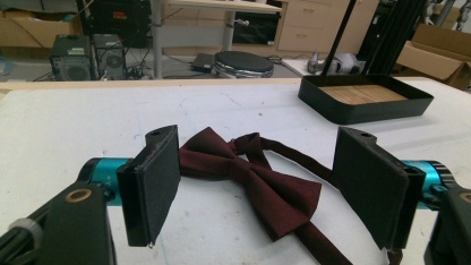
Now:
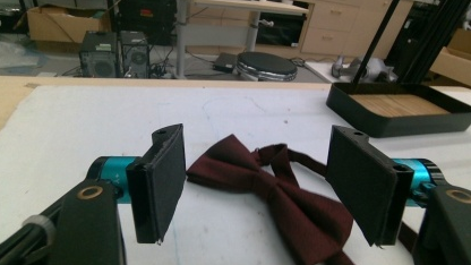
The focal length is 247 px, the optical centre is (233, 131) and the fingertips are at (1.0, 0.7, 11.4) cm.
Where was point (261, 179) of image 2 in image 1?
[236, 165]
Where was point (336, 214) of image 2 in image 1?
[305, 191]
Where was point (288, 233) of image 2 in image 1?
[262, 211]
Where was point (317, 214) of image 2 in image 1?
[287, 192]
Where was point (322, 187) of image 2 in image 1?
[292, 169]
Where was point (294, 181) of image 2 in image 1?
[267, 165]
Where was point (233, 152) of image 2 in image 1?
[210, 143]
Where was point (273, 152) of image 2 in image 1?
[247, 140]
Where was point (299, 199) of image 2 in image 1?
[271, 180]
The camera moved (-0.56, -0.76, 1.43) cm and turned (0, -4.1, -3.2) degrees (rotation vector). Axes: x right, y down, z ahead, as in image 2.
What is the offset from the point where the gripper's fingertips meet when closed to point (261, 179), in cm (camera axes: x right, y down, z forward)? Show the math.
In image 1: (236, 165)
Lens distortion: small
Corrected for the turn = (236, 165) rotated by (0, 4.1, 3.2) degrees = (252, 166)
Shift in y = 166 - 179 = -13 px
Pixels from centre = 166 - 131 = 35 px
Depth = (focal length * move down - pixels from centre * move ahead) / shift = (247 * (-0.76) - 35 * 1.43) / (-13) = (-187.72 - 50.05) / (-13) = -237.77 / (-13) = 18.3 cm
Right of the camera = (x - centre x) * depth / focal length = (261 - 233) * 18.3 / 247 = 2.1 cm
Down from the camera = (y - centre y) * depth / focal length = (179 - 131) * 18.3 / 247 = 3.6 cm
Offset = (right, down, depth) - fingertips = (2.1, 3.6, 18.3) - (1.0, 0.7, 11.4) = (1.1, 2.9, 6.9) cm
If I closed now, would that point be between the fingertips? no
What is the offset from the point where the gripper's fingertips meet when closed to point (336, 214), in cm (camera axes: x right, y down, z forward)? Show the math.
In image 1: (305, 191)
Lens distortion: small
Corrected for the turn = (305, 191) rotated by (0, 4.1, 3.2) degrees = (321, 197)
Shift in y = 197 - 214 = -17 px
Pixels from centre = 197 - 131 = 66 px
Depth = (focal length * move down - pixels from centre * move ahead) / shift = (247 * (-0.76) - 66 * 1.43) / (-17) = (-187.72 - 94.38) / (-17) = -282.1 / (-17) = 16.6 cm
Right of the camera = (x - centre x) * depth / focal length = (336 - 233) * 16.6 / 247 = 6.9 cm
Down from the camera = (y - centre y) * depth / focal length = (214 - 131) * 16.6 / 247 = 5.6 cm
Offset = (right, down, depth) - fingertips = (6.9, 5.6, 16.6) - (1.0, 0.7, 11.4) = (5.9, 4.9, 5.2) cm
If I closed now, would that point be between the fingertips? no
